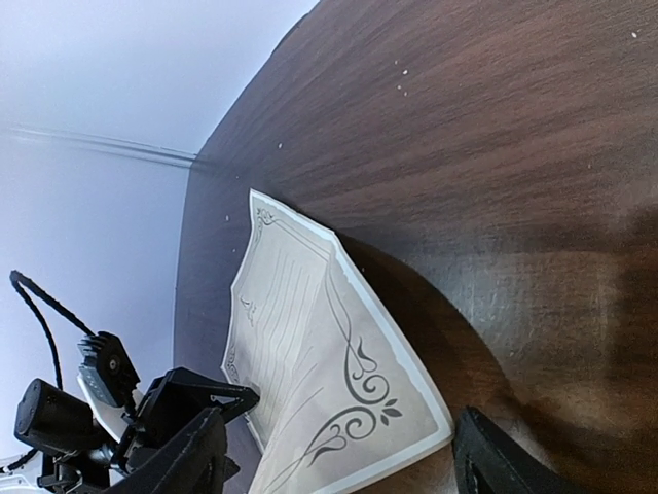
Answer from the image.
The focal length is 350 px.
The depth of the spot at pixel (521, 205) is 10 cm.
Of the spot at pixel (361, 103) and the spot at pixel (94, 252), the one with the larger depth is the spot at pixel (94, 252).
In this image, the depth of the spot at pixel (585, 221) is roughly 8 cm.
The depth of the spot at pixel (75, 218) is 60 cm.
